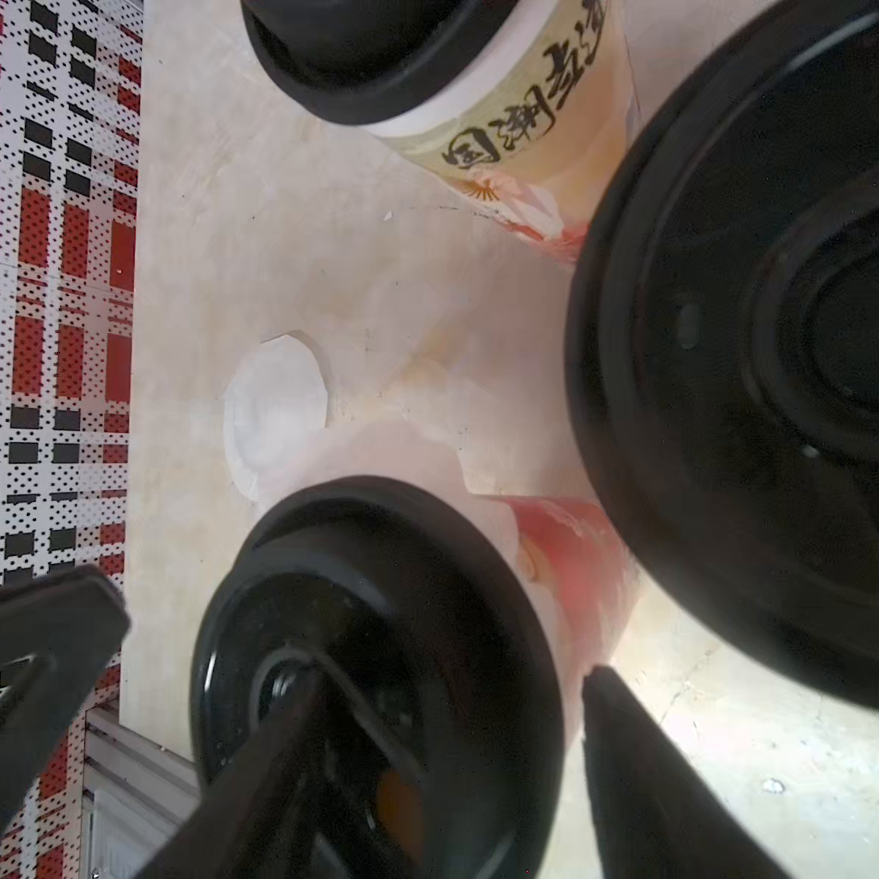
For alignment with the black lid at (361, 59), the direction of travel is left.
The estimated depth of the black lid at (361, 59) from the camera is 10.6 cm.
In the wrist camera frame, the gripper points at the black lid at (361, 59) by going up.
